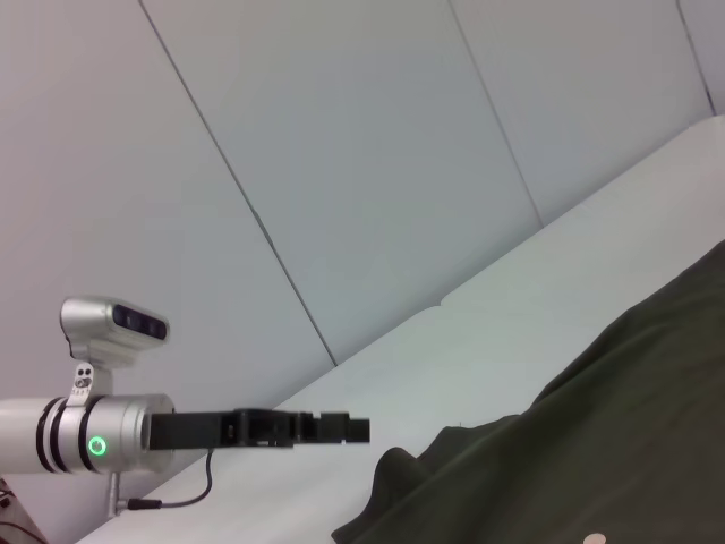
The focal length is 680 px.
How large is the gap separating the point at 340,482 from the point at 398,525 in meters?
0.134

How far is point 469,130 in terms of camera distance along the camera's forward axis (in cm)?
98.7

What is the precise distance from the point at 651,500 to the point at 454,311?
48.4 centimetres

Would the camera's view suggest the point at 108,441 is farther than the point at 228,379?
No

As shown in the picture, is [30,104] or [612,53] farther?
[612,53]

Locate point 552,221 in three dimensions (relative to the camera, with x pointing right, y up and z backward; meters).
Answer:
(0.283, 0.082, -1.063)

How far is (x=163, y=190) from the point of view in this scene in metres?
0.826

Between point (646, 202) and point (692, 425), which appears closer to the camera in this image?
point (692, 425)

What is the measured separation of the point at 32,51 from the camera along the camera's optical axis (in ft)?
2.470

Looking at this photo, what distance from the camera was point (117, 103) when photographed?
795mm

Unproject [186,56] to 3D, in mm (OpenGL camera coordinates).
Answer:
(-217, 259, -820)

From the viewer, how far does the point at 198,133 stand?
83.6cm

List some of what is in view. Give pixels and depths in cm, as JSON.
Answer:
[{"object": "shirt", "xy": [612, 431], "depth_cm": 50.4}, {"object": "white wall", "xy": [341, 170], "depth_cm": 91.5}]

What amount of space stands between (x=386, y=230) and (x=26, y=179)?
44.5cm

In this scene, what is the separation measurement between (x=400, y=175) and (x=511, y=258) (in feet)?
0.650

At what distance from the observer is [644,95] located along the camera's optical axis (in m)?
1.107

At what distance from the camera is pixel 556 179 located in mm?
1058

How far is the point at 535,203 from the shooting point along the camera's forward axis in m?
1.048
